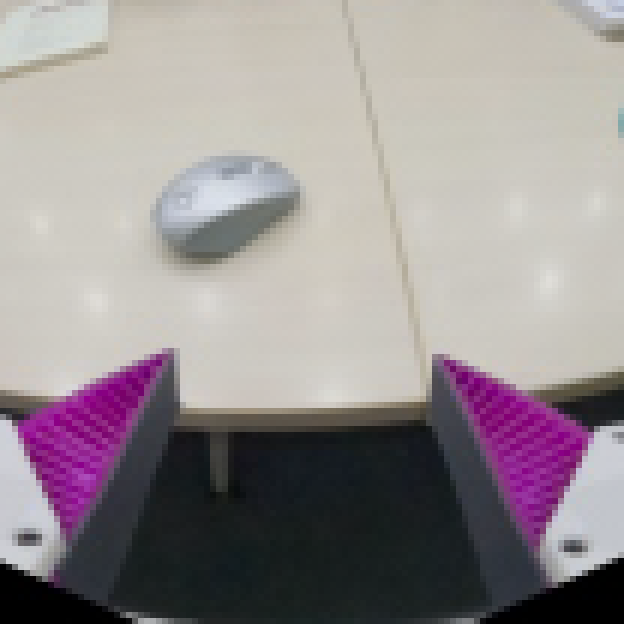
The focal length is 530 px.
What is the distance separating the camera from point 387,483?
1.03 metres

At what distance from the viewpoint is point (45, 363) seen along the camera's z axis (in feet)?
0.91

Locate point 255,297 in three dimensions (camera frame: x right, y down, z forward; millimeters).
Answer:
(-33, -8, 308)

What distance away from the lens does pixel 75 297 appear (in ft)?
1.01

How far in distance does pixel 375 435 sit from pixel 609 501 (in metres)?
1.04

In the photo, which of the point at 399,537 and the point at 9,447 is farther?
the point at 399,537

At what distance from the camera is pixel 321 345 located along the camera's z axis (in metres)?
0.29

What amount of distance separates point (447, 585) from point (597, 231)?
813 millimetres

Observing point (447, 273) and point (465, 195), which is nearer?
point (447, 273)

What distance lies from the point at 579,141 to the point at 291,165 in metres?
0.24

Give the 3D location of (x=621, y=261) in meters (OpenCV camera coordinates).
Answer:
(0.205, -0.021, 0.306)

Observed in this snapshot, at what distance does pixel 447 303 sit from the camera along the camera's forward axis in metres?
0.30

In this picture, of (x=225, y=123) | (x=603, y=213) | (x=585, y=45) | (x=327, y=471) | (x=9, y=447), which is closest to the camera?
(x=9, y=447)

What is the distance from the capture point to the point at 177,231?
311 mm

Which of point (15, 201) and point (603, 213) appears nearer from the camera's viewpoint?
point (603, 213)

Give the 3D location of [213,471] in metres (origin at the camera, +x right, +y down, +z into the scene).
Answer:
(-0.196, 0.336, 1.034)

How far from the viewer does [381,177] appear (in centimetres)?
36.8

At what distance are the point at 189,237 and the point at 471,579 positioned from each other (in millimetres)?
896

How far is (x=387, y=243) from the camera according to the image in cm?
32.9

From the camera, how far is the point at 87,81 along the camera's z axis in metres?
0.48

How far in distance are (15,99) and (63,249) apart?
0.27 meters

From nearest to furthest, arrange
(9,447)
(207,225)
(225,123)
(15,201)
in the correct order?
(9,447), (207,225), (15,201), (225,123)

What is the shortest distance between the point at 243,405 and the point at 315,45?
0.41 meters
